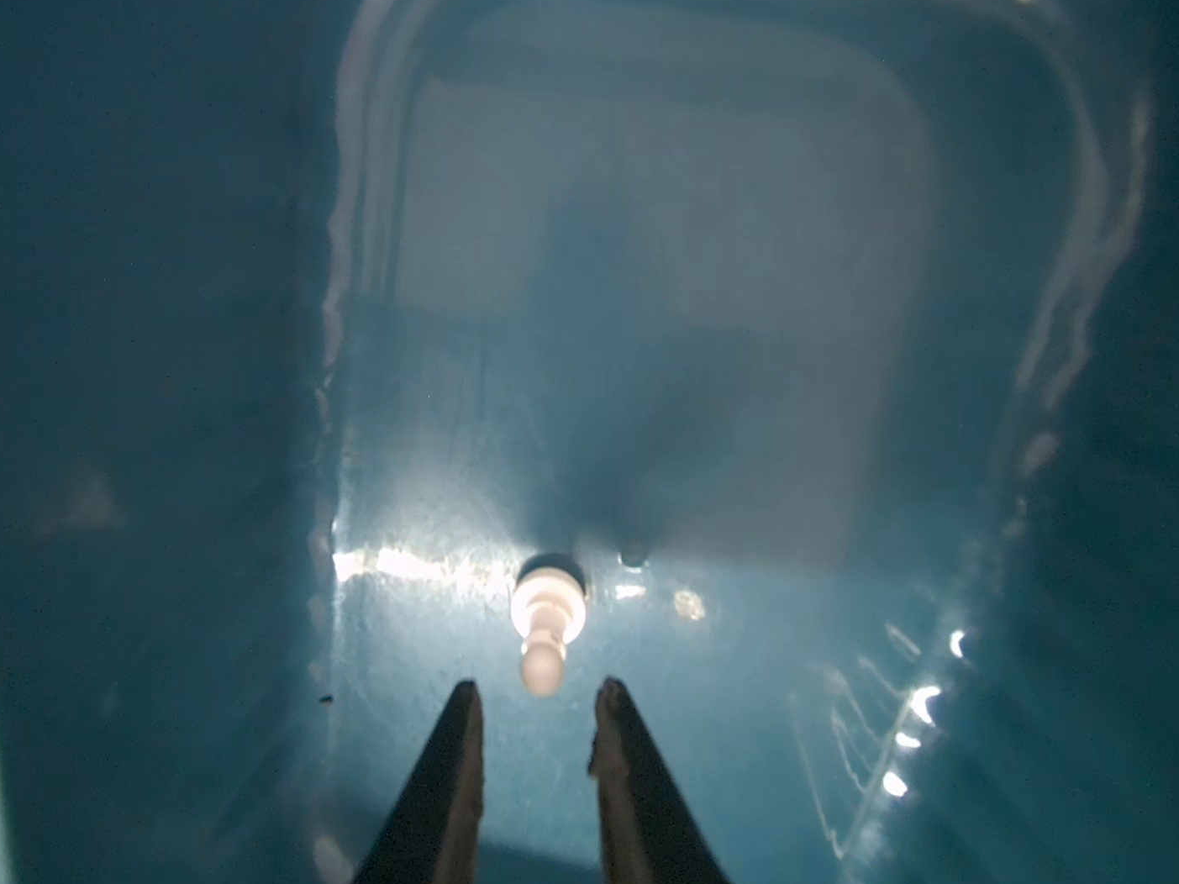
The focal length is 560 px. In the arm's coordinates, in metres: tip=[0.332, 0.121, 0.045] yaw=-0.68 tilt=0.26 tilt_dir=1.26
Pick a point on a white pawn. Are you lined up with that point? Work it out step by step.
White pawn: at (545, 604)
Spot straight below the gripper: (531, 676)
Error right in the image ≈ 0.001 m
Error up in the image ≈ 0.006 m
Image right, in the arm's axes = (cos(yaw), sin(yaw)) = (cos(-0.68), sin(-0.68)) = (0.778, -0.629)
Image up, in the arm's axes = (-sin(yaw), cos(yaw)) = (0.629, 0.778)
Move = error right · image right + error up · image up = 0.001 · (0.778, -0.629) + 0.006 · (0.629, 0.778) = (0.005, 0.004) m
Goal = tip + move = (0.332, 0.121) + (0.005, 0.004) = (0.337, 0.125) m
Length of the move = √(0.005² + 0.004²) = 0.006 m
Lined up (within 0.02 m)? 0.006 < 0.02, so yes
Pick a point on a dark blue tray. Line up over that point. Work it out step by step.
Dark blue tray: at (142, 351)
Spot straight below the gripper: (531, 676)
Error right in the image ≈ -0.049 m
Error up in the image ≈ 0.059 m
Image right, in the arm's axes = (cos(yaw), sin(yaw)) = (cos(-0.68), sin(-0.68)) = (0.778, -0.629)
Image up, in the arm's axes = (-sin(yaw), cos(yaw)) = (0.629, 0.778)
Move = error right · image right + error up · image up = -0.049 · (0.778, -0.629) + 0.059 · (0.629, 0.778) = (-0.001, 0.077) m
Goal = tip + move = (0.332, 0.121) + (-0.001, 0.077) = (0.331, 0.198) m
Length of the move = √((-0.001)² + 0.077²) = 0.077 m
Already lined up (within 0.02 m)? 0.077 ≥ 0.02, so no
